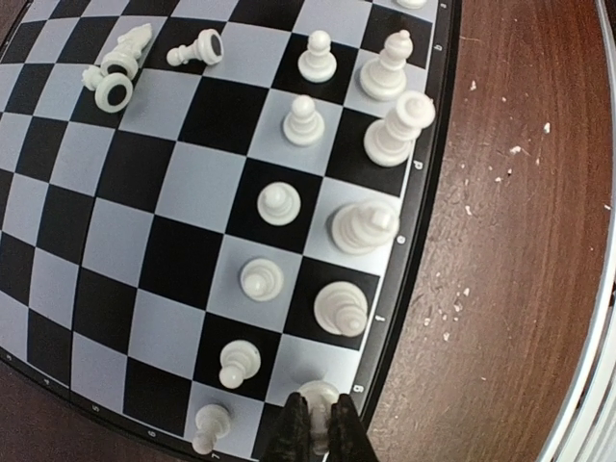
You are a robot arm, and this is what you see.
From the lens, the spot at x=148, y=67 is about 12.2 cm away.
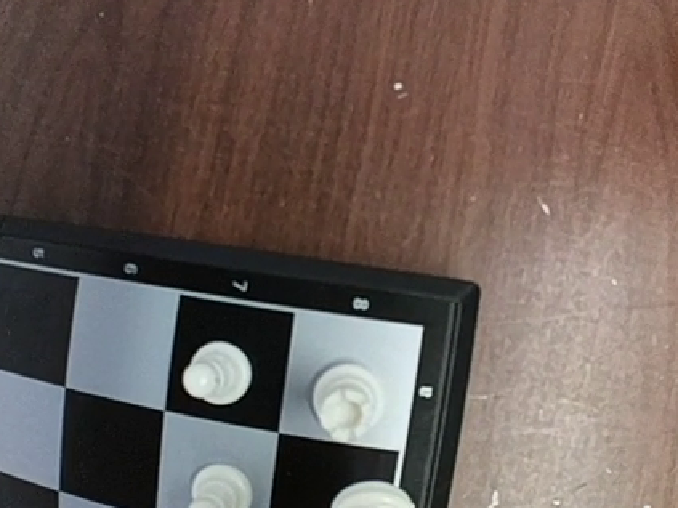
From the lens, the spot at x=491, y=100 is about 16.0 cm away.
